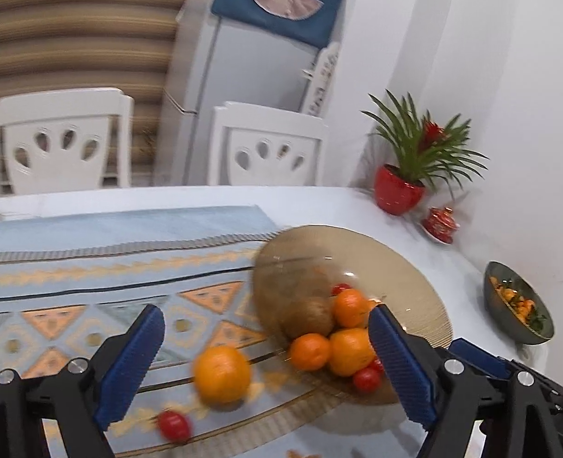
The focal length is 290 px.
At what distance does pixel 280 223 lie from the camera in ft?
1.832

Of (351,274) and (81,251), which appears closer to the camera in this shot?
(81,251)

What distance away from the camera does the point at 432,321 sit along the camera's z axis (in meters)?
0.344

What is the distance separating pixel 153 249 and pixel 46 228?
0.622ft

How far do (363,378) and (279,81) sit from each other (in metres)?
1.164

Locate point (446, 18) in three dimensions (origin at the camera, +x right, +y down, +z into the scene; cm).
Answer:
(55.9, -69.0, 63.1)

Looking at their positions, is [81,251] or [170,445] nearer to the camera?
[170,445]

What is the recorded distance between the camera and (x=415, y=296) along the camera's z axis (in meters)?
0.385

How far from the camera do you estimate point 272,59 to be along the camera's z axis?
1037mm

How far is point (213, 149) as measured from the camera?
65.5cm

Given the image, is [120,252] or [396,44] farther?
[396,44]

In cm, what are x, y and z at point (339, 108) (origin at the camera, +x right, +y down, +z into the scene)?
(19.3, -39.3, 86.5)

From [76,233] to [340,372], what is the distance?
1.336 feet

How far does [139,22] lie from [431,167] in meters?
1.595

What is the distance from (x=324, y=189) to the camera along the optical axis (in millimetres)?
788

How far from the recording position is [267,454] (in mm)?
204

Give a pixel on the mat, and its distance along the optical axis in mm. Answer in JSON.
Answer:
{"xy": [33, 297], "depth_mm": 232}

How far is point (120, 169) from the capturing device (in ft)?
1.947
